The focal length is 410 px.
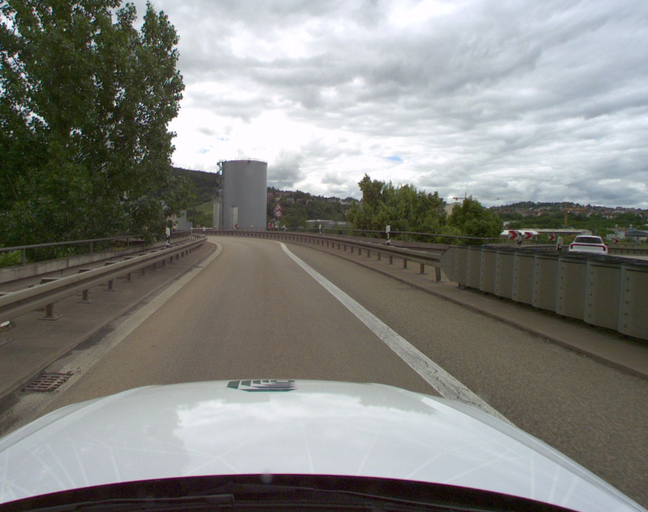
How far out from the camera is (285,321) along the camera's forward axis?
6.52m

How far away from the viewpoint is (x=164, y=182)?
42.9 feet

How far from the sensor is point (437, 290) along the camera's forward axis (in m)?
9.44

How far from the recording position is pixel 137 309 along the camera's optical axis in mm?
7012

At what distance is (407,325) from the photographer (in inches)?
260

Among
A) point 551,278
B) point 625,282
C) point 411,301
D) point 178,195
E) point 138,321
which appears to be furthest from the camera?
point 178,195

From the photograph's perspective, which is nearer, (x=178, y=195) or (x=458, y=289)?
(x=458, y=289)

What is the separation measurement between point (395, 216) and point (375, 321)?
22.7 m

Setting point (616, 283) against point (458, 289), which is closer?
point (616, 283)

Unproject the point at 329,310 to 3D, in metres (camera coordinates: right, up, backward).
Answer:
(0.02, -0.91, -7.45)

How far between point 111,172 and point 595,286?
15572 mm

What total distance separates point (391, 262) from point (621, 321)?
30.6 ft

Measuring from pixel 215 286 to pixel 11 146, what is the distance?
8302mm

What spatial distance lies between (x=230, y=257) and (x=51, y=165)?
9.91 meters

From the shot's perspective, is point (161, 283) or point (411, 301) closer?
point (411, 301)

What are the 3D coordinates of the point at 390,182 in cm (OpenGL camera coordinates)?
(444, 526, -3050)

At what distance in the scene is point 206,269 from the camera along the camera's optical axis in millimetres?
13723

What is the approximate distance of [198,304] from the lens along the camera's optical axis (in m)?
7.65

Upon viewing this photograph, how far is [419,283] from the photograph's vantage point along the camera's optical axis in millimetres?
10464

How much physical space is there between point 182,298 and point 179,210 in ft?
21.8

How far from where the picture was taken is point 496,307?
7630 mm

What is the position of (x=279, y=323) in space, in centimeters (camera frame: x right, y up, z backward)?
(-74, -102, -645)

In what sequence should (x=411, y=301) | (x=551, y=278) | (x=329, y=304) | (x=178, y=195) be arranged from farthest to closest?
(x=178, y=195) → (x=411, y=301) → (x=329, y=304) → (x=551, y=278)
